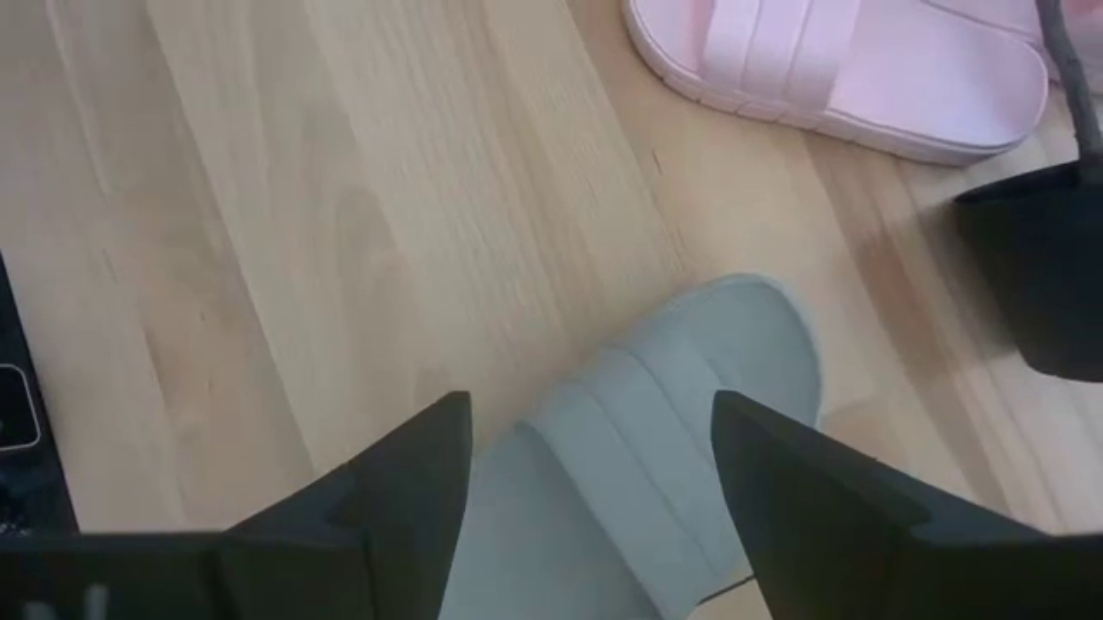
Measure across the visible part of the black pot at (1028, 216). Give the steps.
Physical size ≈ 10.3 cm
Edge pixels: (1028, 174), (1028, 362)
Size in pixels = 362 - 174 = 188 px
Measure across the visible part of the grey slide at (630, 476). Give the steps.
Physical size ≈ 9.3 cm
Edge pixels: (557, 388), (722, 587)
Size in pixels = √((722 - 557)² + (587 - 388)²) = 259 px
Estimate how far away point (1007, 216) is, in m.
0.283
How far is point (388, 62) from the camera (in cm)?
27.7
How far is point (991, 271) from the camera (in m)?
0.303
